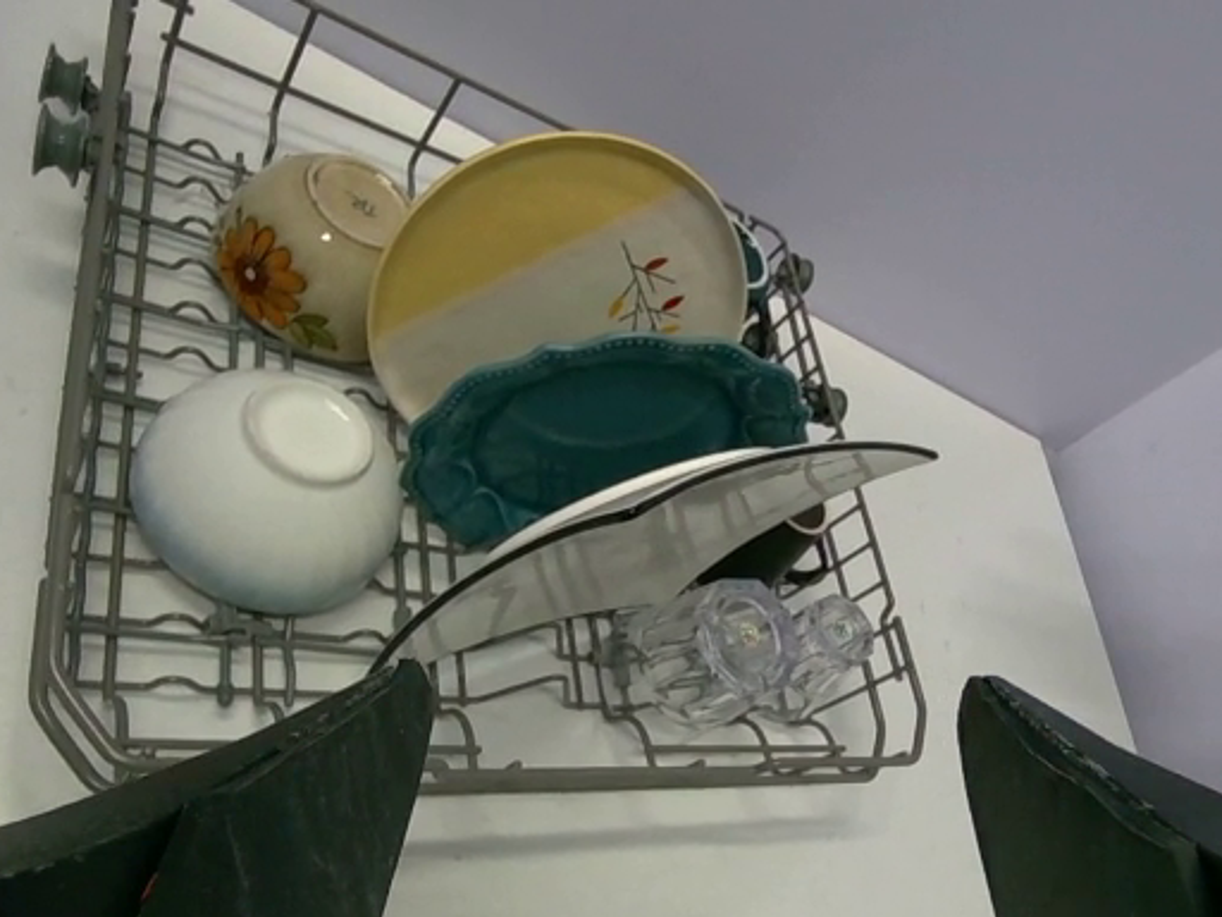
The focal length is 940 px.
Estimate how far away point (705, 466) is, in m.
0.34
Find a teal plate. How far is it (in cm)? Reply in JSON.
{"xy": [538, 431], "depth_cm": 46.5}
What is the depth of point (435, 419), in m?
0.41
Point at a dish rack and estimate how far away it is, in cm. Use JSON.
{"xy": [151, 674], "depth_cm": 39.9}
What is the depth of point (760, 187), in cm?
75.9
